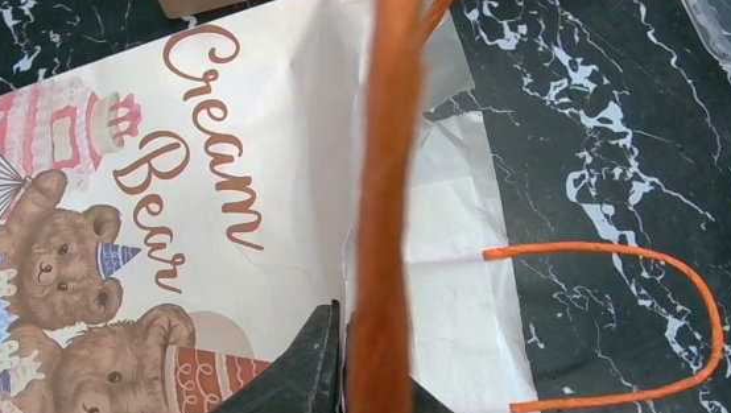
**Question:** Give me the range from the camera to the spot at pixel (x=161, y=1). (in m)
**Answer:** 0.375 m.

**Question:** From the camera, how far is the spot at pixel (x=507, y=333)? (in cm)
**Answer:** 32.7 cm.

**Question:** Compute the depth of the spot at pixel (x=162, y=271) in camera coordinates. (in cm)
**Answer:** 21.7 cm.

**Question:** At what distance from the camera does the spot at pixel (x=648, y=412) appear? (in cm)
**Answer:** 31.5 cm.

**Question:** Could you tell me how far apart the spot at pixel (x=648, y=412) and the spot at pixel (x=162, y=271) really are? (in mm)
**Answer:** 272 mm.

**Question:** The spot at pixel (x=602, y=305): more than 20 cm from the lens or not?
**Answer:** Yes.

